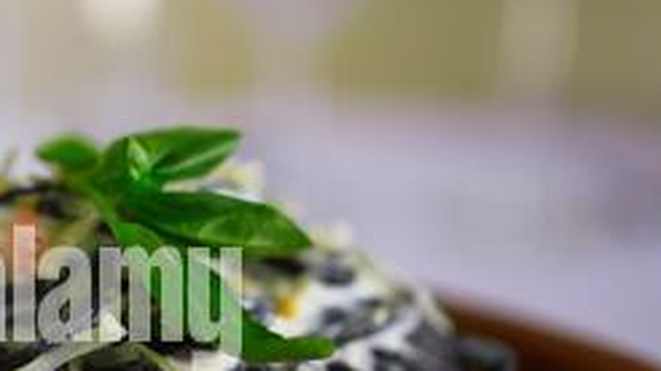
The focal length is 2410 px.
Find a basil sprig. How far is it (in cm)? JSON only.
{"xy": [184, 219], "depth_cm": 36.4}
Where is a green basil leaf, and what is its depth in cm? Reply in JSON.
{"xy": [218, 221], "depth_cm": 36.2}
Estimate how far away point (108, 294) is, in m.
0.358
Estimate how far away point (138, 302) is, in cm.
35.5
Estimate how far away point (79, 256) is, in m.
0.368
